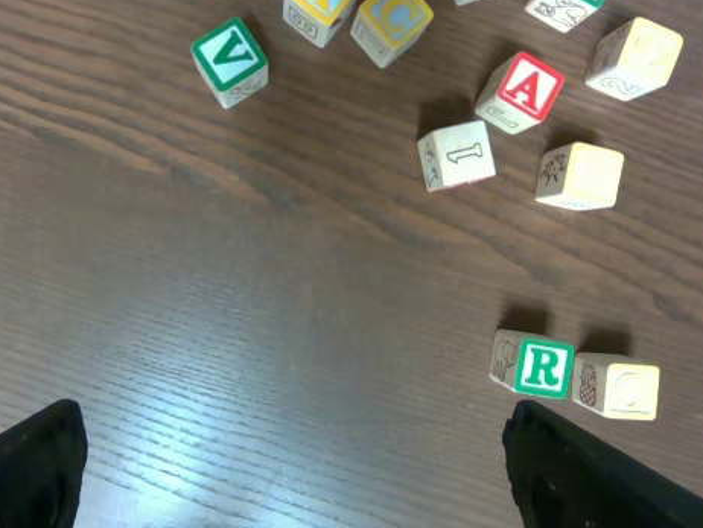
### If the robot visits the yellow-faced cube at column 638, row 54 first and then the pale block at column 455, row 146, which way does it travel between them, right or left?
left

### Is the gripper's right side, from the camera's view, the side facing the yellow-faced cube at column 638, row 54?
yes

